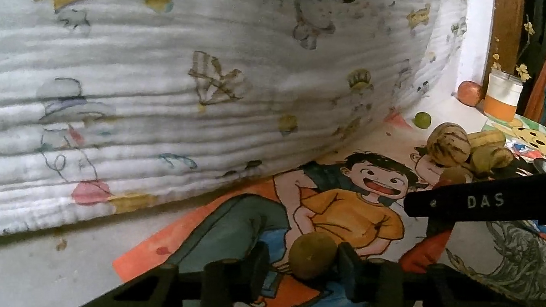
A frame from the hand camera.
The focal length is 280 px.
estimated width of the kiwi at pixel (313,253) ... 0.030 m
